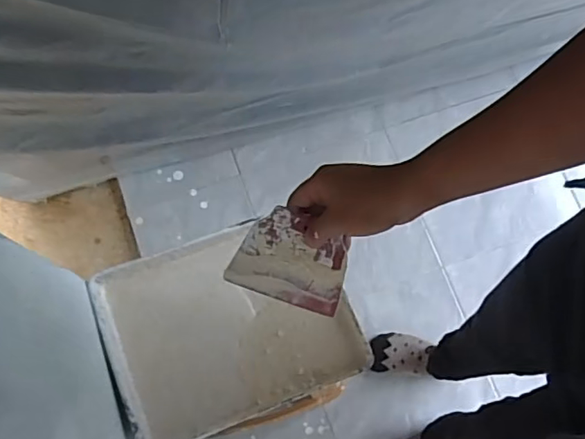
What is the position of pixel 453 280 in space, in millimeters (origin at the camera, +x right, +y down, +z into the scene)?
(392, 148, 1300)

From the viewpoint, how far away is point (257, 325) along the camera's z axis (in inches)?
31.27

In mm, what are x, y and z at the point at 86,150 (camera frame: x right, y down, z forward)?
(-392, -130, 1042)

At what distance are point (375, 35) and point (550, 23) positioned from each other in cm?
51.0

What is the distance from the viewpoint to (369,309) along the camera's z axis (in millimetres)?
1272

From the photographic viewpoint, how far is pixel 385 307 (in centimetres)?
127.4

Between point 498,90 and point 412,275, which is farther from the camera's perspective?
point 498,90

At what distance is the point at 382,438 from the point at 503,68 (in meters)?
0.957

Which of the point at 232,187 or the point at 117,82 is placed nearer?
the point at 117,82

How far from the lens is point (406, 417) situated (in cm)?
119.1

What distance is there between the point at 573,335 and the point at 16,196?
1135 millimetres

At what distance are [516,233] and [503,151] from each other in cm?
94.9

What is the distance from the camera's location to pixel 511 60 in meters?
1.366

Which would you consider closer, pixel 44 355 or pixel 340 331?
pixel 44 355

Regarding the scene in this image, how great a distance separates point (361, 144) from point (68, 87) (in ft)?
2.603

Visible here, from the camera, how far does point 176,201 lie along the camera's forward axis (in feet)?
4.376

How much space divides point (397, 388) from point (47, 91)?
91.5 cm

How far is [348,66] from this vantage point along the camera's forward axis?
108.1 cm

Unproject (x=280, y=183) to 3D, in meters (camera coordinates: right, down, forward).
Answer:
(-0.031, -0.089, 1.360)

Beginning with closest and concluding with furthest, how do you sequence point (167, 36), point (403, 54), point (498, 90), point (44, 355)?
point (44, 355) < point (167, 36) < point (403, 54) < point (498, 90)

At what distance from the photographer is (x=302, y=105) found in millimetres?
1205

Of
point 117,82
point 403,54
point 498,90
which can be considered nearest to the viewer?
point 117,82

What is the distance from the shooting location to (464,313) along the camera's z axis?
4.168ft
